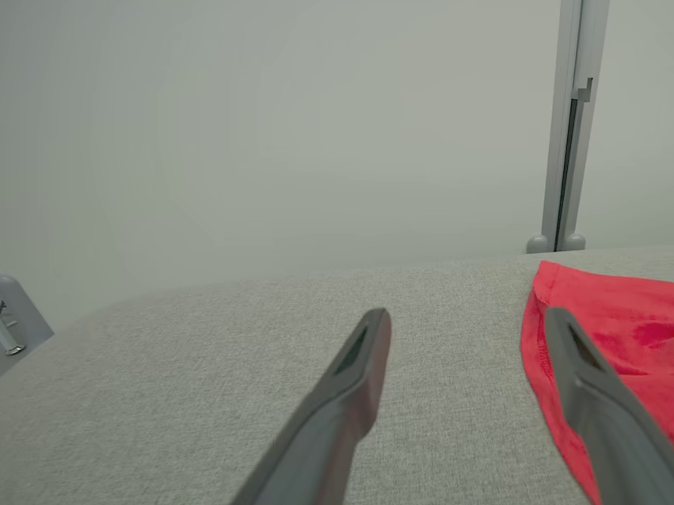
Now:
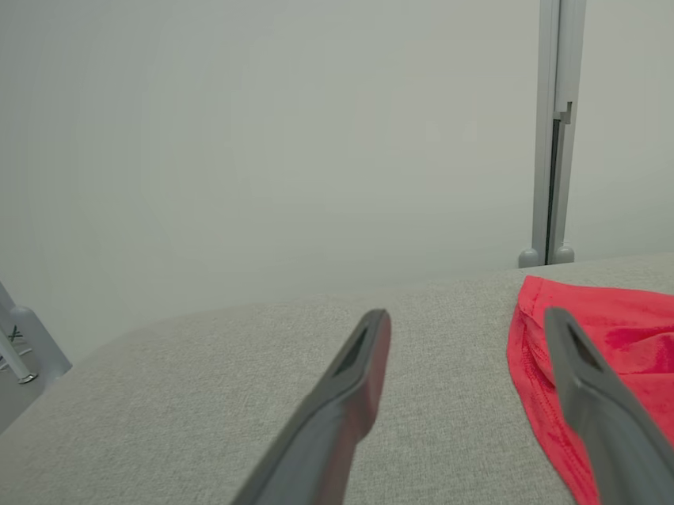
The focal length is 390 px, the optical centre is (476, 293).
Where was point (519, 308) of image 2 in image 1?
[535, 296]
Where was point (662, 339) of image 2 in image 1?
out of view
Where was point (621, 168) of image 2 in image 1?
[640, 153]
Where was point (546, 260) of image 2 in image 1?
[556, 247]
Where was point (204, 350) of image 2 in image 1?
[183, 329]
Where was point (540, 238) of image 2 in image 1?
[550, 224]
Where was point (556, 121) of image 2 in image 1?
[574, 101]
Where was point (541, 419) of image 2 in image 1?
[561, 425]
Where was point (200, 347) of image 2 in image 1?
[179, 325]
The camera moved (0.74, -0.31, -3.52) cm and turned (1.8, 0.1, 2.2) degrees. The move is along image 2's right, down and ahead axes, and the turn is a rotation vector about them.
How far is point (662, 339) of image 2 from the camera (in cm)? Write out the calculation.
Same point in image 1: out of view, so can't triangulate
Depth by eye ≈ 26.0 cm
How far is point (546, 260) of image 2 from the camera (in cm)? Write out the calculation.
Same point in image 1: (556, 247)
Lens distortion: small
Corrected for the turn = (556, 247) rotated by (-1.8, -0.1, -2.2) degrees = (553, 256)
Shift in x = 553 - 546 = 7 px, too small to triangulate
Depth by eye ≈ 81.0 cm
